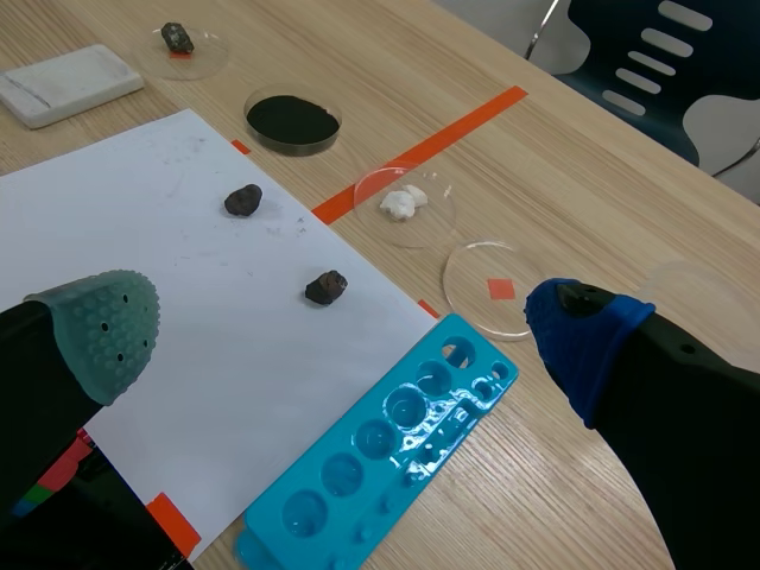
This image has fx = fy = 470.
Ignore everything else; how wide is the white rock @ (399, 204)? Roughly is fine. 28 mm.
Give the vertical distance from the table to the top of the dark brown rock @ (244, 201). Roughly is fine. 19 mm.
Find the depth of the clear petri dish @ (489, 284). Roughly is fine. 377 mm.
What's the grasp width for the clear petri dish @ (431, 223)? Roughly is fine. 91 mm.
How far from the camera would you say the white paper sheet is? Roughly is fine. 320 mm.
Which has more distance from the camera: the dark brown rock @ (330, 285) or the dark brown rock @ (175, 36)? The dark brown rock @ (175, 36).
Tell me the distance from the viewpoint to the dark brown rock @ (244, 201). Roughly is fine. 353 mm.
